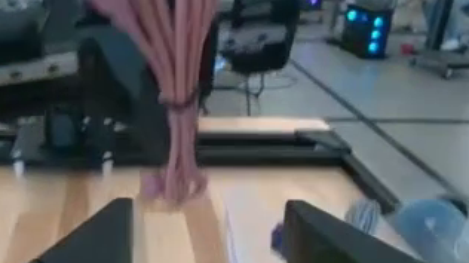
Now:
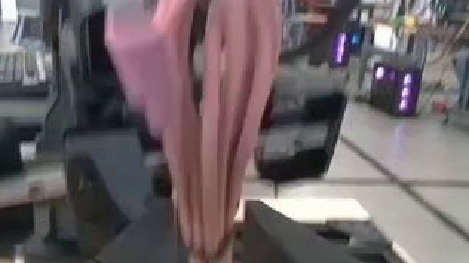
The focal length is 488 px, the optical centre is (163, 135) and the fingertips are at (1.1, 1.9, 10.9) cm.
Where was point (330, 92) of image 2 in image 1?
out of view
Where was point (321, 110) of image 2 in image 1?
[280, 14]
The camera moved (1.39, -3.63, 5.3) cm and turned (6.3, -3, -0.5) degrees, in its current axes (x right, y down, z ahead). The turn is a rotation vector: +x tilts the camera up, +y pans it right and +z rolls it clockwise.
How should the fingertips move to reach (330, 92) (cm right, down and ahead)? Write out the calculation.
Match in image 1: out of view, so can't triangulate
Depth by eye ~ 20.9 cm
Right of the camera = (x - centre x) * depth / focal length = (330 - 163) * 20.9 / 488 = 7.2 cm
Down from the camera = (y - centre y) * depth / focal length = (92 - 135) * 20.9 / 488 = -1.8 cm
From the fingertips = (right, down, depth) - fingertips = (7.2, -1.8, 20.9) - (1.1, 1.9, 10.9) = (6.1, -3.7, 10.0) cm
Would closing now pinch that exact spot? no
